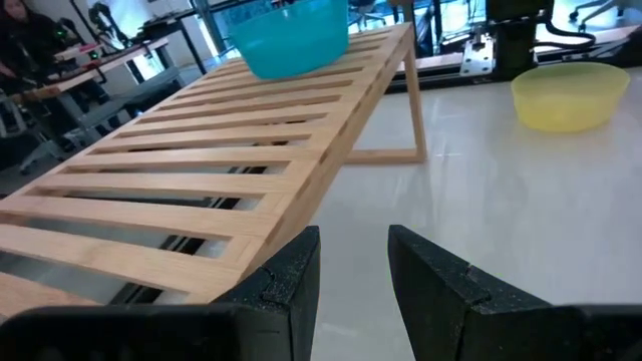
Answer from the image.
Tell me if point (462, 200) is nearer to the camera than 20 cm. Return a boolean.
false

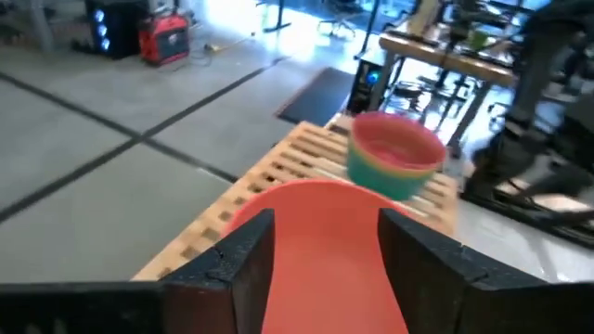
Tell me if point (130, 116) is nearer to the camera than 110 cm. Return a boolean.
false

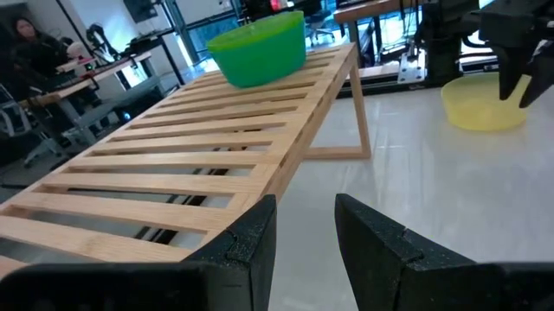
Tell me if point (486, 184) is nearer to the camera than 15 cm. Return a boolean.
false

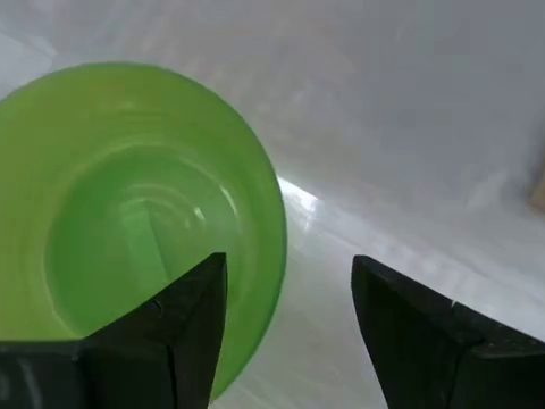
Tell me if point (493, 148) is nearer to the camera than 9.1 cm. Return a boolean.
false

